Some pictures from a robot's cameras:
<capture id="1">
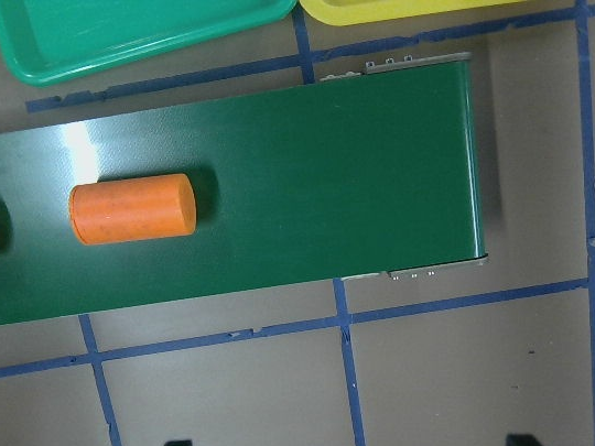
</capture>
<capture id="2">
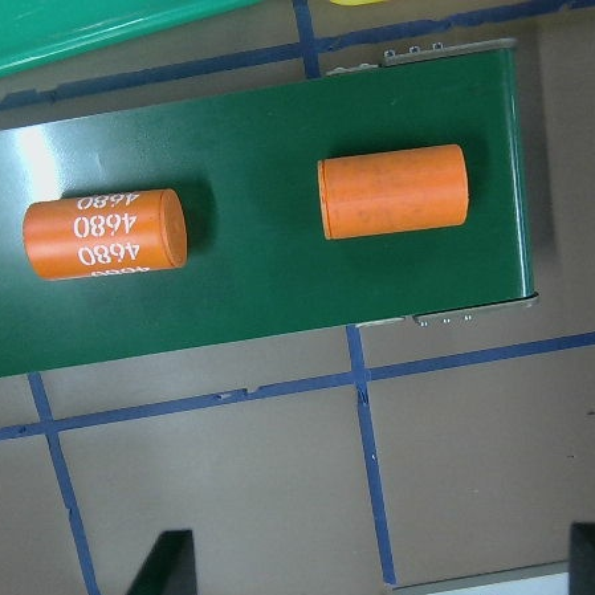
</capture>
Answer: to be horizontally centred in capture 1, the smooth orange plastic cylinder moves right.
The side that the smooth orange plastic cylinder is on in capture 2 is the right.
